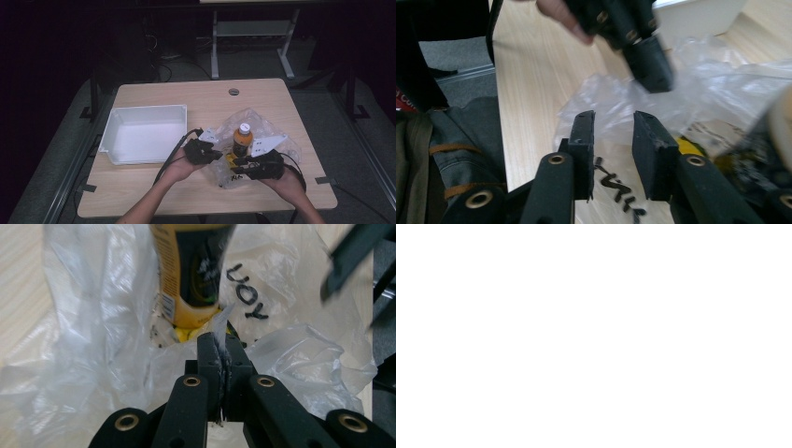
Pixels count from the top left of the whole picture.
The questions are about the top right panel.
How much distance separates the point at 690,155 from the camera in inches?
2.78

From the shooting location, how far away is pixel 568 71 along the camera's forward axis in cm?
28.5

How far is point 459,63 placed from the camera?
4.091ft

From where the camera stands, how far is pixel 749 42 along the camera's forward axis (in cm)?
30.0

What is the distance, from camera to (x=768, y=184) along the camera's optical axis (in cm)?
11.0

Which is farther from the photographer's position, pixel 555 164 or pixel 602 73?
pixel 602 73

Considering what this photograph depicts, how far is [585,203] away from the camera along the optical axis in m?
0.187

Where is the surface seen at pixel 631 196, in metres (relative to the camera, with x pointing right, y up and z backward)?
(0.035, -0.079, -0.188)

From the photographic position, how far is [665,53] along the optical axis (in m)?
0.138

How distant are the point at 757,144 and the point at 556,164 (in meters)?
0.113

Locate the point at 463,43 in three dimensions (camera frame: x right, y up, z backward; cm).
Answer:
(-87.6, 46.2, -135.8)

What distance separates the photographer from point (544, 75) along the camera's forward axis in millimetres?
283

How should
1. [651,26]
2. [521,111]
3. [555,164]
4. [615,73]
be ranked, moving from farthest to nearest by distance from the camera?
[615,73], [521,111], [651,26], [555,164]

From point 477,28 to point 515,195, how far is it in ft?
4.148

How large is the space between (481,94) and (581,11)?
115.5cm

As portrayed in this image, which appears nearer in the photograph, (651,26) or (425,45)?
(651,26)

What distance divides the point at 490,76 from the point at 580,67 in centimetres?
107.9

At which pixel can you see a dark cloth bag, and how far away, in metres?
(456, 135), 0.320 metres
